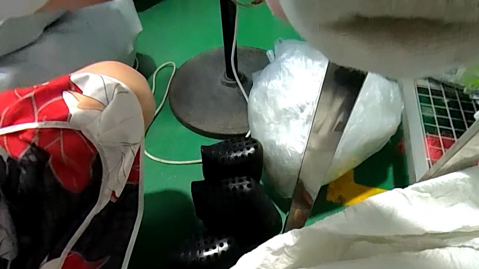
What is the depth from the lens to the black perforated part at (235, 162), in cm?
54.1
